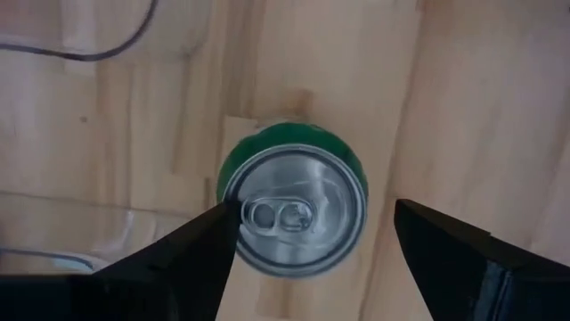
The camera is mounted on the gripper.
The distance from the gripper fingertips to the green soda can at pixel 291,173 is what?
Around 18 mm to the green soda can at pixel 291,173.
